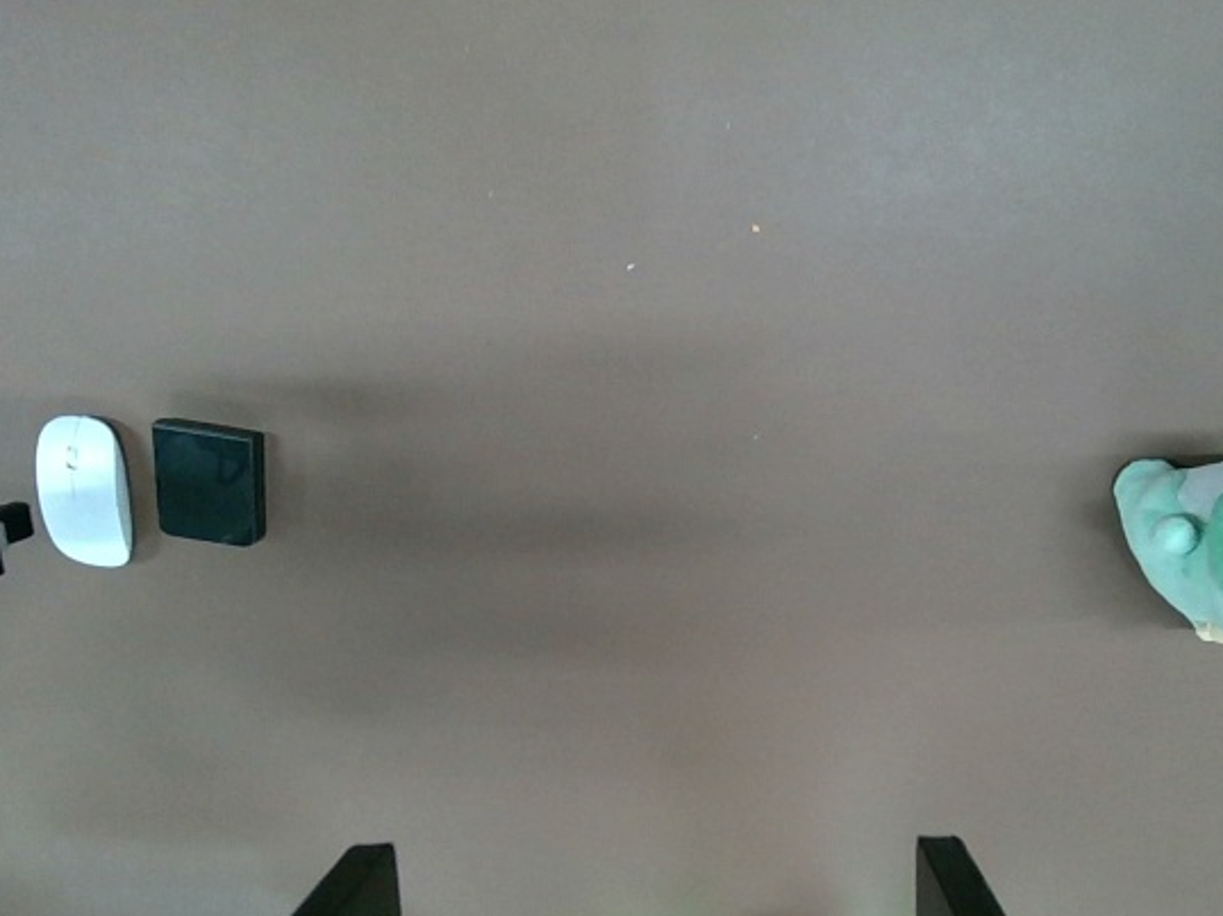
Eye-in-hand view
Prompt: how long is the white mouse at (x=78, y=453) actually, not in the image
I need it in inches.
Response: 4.4 inches

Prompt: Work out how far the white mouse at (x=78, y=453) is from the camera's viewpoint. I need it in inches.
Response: 24.1 inches

